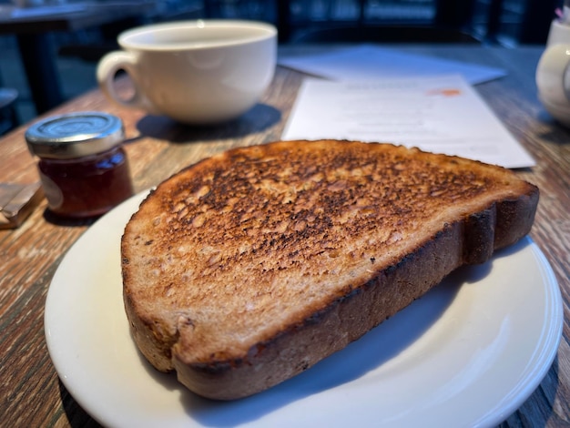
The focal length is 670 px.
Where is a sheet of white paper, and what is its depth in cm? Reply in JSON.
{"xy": [406, 117], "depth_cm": 41.6}
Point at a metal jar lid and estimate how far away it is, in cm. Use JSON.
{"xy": [75, 135], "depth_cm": 30.6}
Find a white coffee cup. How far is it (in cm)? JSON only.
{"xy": [193, 67], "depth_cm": 38.3}
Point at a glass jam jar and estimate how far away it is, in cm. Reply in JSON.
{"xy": [81, 162], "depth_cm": 31.0}
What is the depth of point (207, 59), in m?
0.382
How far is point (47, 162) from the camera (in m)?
0.310
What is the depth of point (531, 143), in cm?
38.6
